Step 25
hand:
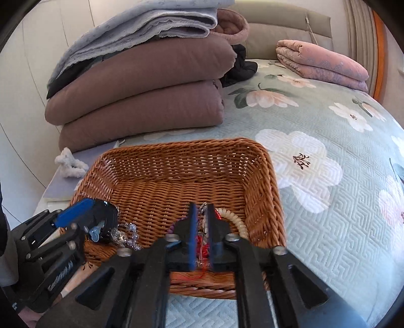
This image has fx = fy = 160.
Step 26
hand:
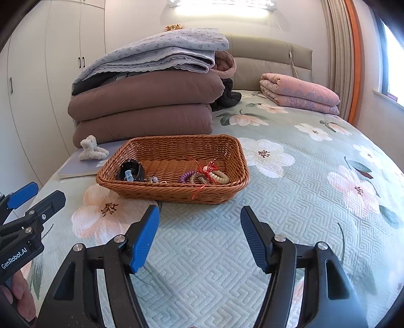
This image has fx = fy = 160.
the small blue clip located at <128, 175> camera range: 0.27 metres
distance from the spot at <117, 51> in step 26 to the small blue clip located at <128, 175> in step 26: 0.51 metres
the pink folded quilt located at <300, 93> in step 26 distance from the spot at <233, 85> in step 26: 0.69 metres
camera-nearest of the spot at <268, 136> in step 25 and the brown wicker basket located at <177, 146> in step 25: the brown wicker basket located at <177, 146> in step 25
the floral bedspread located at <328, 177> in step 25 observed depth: 0.20 metres
